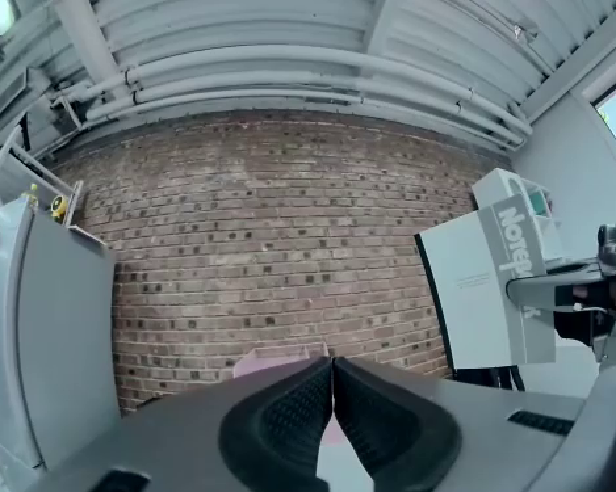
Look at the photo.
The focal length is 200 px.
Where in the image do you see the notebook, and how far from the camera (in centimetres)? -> (489,277), 17.0 centimeters
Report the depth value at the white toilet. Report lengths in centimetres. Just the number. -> white toilet not found
